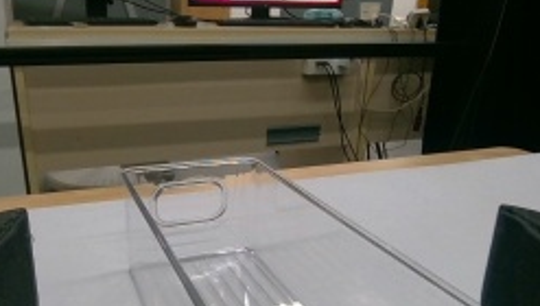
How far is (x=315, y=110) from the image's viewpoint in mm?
1720

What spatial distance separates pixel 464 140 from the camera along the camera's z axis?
1.569 meters

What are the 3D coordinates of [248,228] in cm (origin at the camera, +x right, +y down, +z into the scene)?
(-1.7, 5.7, 35.4)

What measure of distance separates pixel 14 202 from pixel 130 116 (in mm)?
1014

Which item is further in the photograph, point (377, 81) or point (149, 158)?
point (377, 81)

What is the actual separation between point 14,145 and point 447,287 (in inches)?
53.78

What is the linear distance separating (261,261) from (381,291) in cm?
13.0

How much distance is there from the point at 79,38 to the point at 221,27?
46.6cm

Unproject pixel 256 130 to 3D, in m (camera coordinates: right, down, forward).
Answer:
(-0.051, -0.077, 1.665)

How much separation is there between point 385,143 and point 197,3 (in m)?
0.887

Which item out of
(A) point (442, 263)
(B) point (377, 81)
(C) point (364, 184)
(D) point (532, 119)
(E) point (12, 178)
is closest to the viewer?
(A) point (442, 263)

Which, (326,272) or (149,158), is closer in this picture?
(326,272)

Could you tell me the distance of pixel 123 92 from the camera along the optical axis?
4.661 feet

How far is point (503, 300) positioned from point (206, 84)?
1.476 meters

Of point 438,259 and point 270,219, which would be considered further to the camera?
point 438,259

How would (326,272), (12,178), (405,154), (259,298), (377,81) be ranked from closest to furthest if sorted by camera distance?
1. (326,272)
2. (259,298)
3. (12,178)
4. (377,81)
5. (405,154)

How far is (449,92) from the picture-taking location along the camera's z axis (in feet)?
5.133

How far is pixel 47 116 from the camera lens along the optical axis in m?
1.342

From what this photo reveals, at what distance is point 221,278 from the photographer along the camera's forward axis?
0.319 meters

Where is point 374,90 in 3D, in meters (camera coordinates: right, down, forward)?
(0.366, -0.218, 1.782)

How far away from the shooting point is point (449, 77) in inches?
61.15

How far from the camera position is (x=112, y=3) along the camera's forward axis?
1976 millimetres

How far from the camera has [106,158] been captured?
1466 millimetres
